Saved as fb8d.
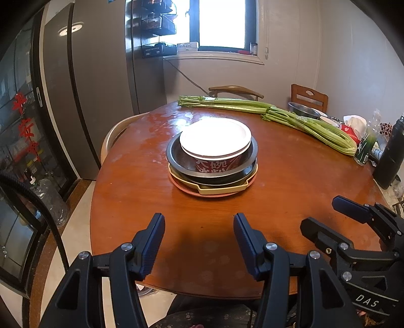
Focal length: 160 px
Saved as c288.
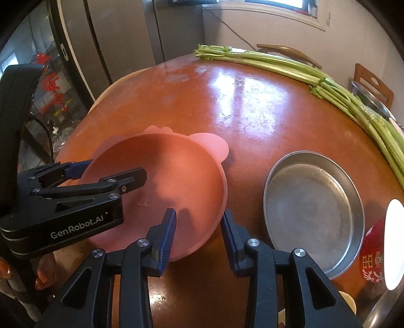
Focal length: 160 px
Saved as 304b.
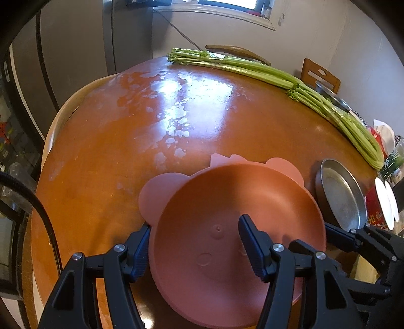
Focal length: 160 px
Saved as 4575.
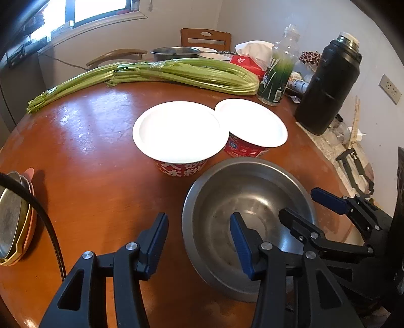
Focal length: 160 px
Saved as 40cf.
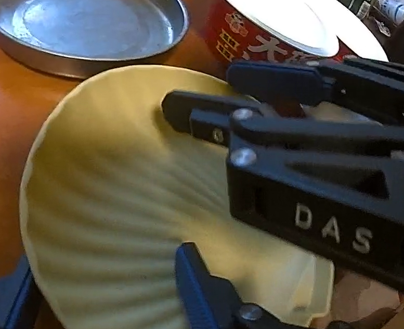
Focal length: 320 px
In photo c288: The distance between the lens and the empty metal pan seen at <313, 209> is 0.127 metres.
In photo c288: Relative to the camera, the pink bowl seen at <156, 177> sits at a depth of 0.159 metres.
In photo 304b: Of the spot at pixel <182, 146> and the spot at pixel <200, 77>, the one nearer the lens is the spot at pixel <182, 146>.
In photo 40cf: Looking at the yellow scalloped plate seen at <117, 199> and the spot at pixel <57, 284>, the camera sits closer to the spot at pixel <57, 284>.
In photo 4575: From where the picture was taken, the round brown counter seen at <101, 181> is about 0.172 metres away.
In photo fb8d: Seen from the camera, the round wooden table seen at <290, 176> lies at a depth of 0.293 metres.
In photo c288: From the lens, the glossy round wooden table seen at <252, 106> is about 0.227 metres away.
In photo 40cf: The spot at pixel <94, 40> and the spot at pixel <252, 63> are 0.100 metres apart.
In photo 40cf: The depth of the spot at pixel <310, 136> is 0.089 metres.
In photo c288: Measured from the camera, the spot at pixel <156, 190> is 0.153 metres away.
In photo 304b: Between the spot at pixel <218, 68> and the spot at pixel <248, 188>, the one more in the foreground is the spot at pixel <248, 188>.
